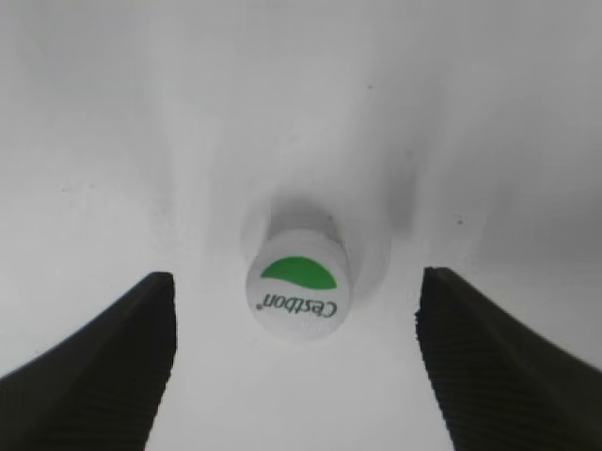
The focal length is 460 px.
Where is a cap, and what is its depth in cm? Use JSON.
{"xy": [300, 285], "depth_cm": 12.7}
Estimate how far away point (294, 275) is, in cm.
12.6
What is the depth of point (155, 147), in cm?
12.9
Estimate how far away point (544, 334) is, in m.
0.134
